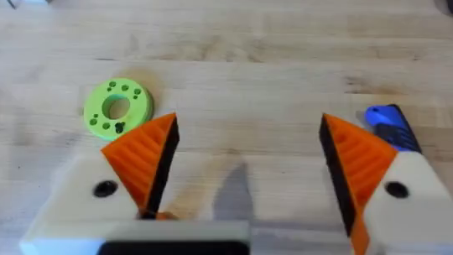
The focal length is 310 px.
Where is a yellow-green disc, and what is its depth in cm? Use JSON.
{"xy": [117, 89], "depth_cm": 42.6}
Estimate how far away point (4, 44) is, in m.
0.481
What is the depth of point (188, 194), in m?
0.391
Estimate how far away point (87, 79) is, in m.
0.454
